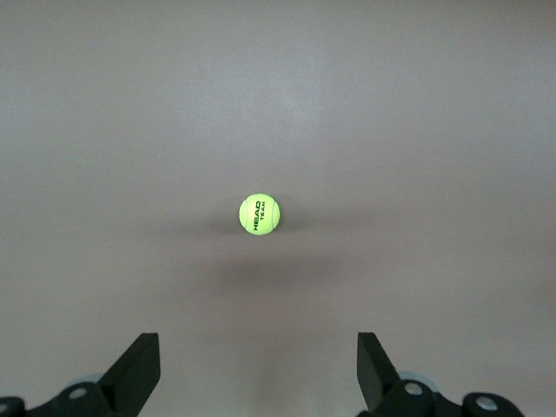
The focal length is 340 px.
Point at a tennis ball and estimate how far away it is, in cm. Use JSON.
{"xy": [259, 215], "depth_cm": 52.0}
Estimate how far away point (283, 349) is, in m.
0.630
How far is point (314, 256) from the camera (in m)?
0.598
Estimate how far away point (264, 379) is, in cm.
64.1
